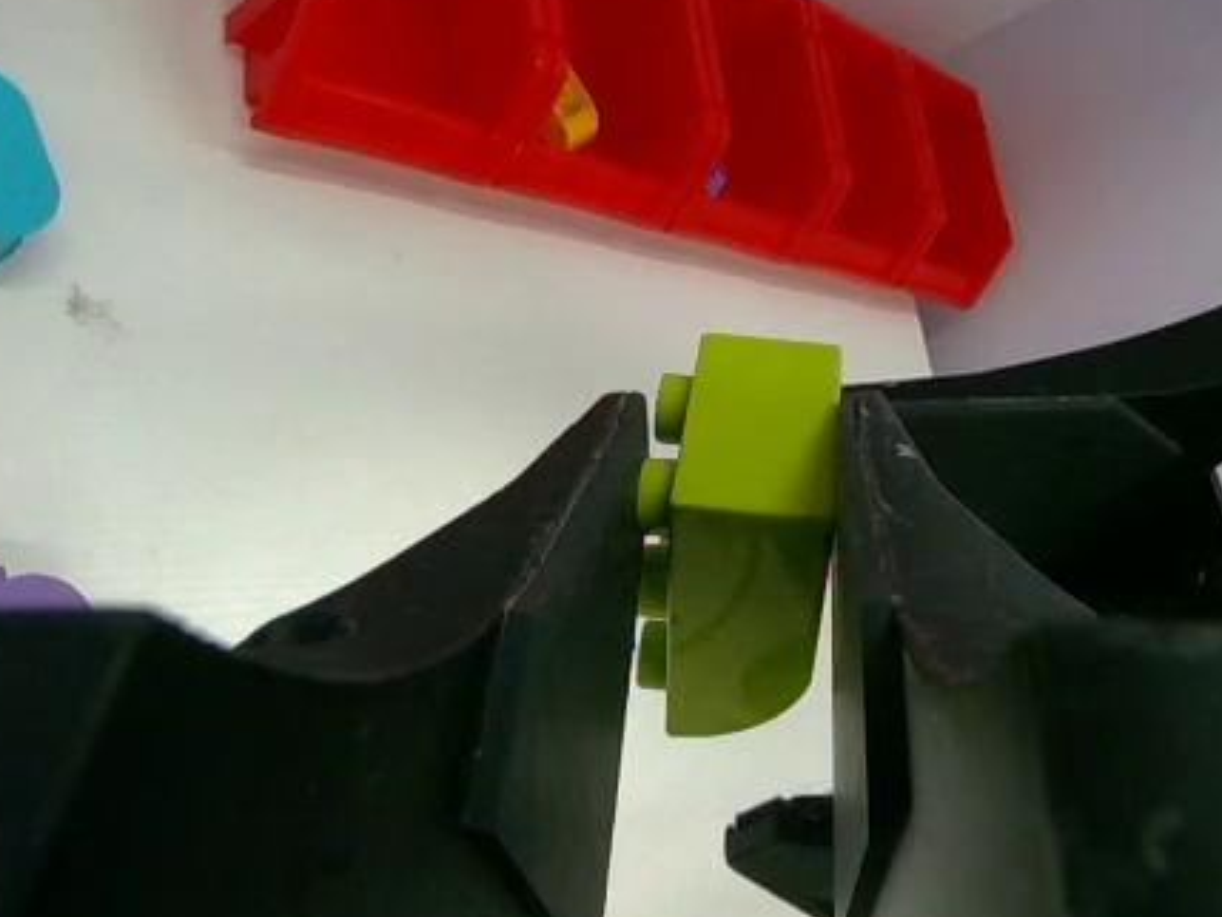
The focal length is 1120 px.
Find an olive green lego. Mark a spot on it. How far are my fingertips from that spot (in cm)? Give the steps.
Where the fingertips would meet: at (725, 420), depth ~ 14.9 cm
Olive green lego: at (742, 505), depth ~ 12.5 cm
Forward = object depth - fingertip depth = 12.5 - 14.9 = -2.4 cm
Right of the fingertips ~ 0.3 cm
Down from the fingertips ~ 0.7 cm
Total distance = sqrt(forward**2 + right**2 + down**2) = sqrt((-2.4)**2 + 0.3**2 + 0.7**2) = 2.5 cm
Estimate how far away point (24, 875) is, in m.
0.034
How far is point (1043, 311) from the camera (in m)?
0.888
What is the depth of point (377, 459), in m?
0.472
